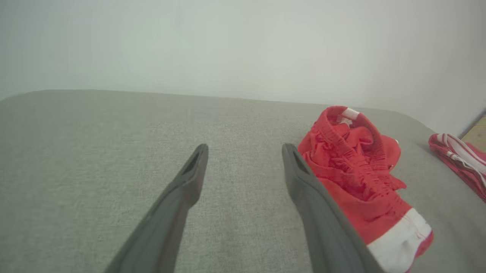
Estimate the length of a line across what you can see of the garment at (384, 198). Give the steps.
Physical size: about 17.3 cm
Endpoints: (323, 111), (423, 252)
Size in pixels = sqrt((423 - 323)^2 + (252 - 111)^2) = 173 px
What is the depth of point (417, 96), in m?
0.766
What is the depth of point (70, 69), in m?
0.471
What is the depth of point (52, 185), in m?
0.189
